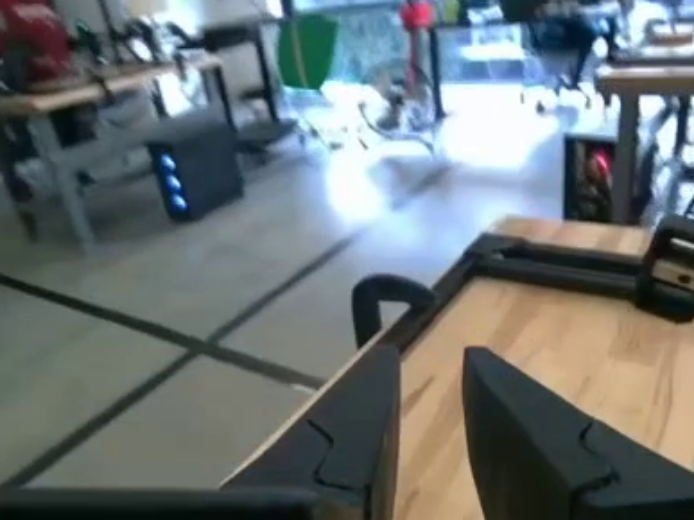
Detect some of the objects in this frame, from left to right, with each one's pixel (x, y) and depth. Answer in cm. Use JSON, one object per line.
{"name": "black computer tower", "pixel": [198, 173], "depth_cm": 334.6}
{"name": "green chair", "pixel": [307, 45], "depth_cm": 465.8}

